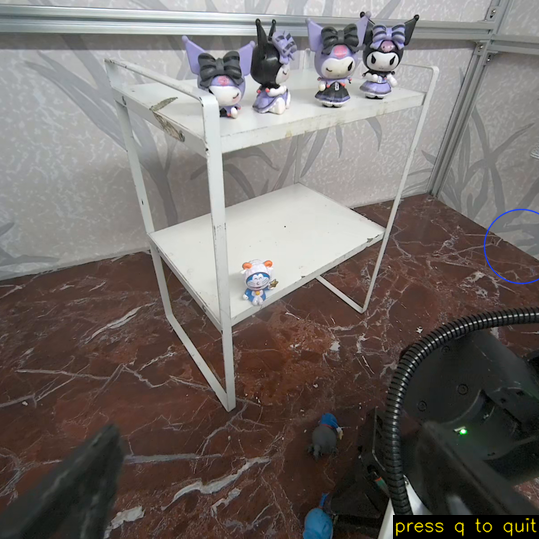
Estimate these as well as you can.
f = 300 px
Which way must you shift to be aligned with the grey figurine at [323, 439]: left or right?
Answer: Pretty sure it's right.
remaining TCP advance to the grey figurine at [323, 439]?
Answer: 7.0 inches from the fingertips.
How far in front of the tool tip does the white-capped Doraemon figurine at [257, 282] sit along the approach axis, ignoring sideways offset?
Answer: 8.4 inches more.
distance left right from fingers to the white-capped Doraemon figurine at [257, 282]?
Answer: 0.4 inches left or so.
